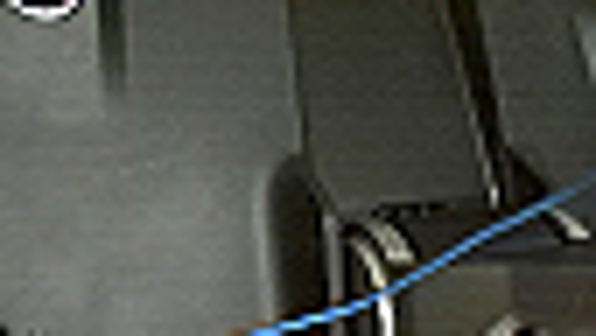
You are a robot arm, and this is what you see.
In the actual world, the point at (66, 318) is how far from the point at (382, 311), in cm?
~19.4 cm
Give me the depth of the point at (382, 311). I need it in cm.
It's roughly 39.1 cm from the lens.
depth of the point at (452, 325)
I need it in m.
Roughly 0.356 m from the viewpoint.
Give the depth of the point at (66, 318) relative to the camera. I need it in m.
I'd estimate 0.426 m.
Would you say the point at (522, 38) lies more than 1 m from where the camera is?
No
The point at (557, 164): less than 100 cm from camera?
Yes
